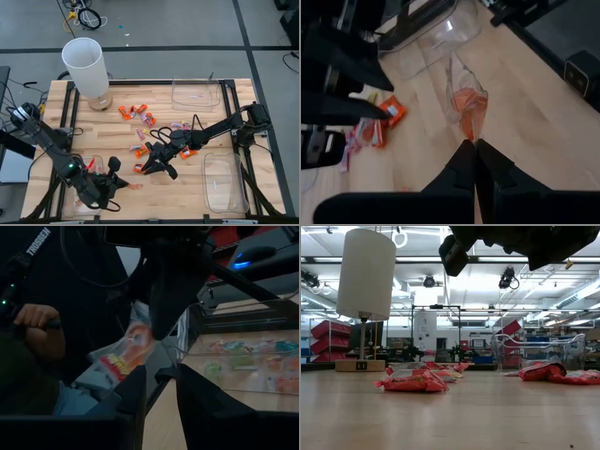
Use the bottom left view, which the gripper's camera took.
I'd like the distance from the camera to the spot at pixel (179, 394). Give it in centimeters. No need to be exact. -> 9 cm.
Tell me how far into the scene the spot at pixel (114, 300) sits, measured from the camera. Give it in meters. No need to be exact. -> 0.64 m.
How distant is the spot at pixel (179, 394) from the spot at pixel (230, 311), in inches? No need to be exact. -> 21 in.
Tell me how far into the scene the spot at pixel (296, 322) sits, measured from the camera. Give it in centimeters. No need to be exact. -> 42 cm.
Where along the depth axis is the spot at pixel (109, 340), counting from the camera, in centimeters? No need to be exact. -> 251 cm.
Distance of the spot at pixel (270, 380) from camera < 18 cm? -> No.
